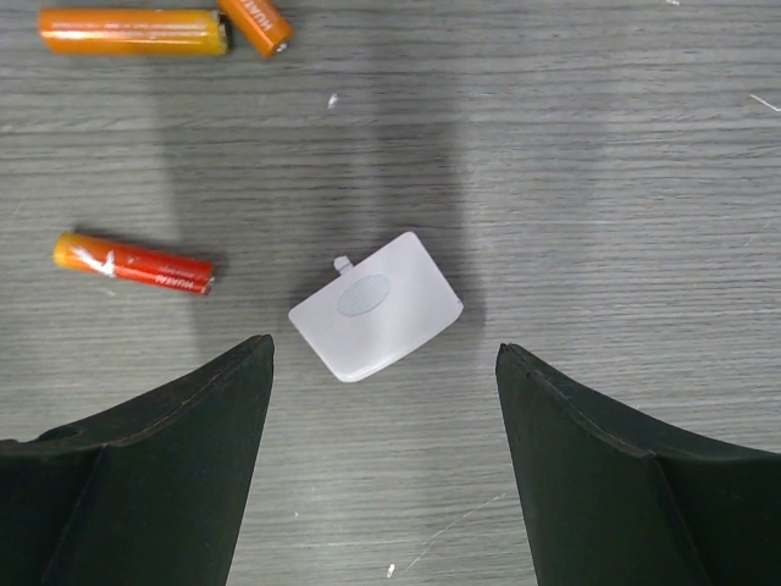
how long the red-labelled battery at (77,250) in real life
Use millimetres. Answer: 43 mm.
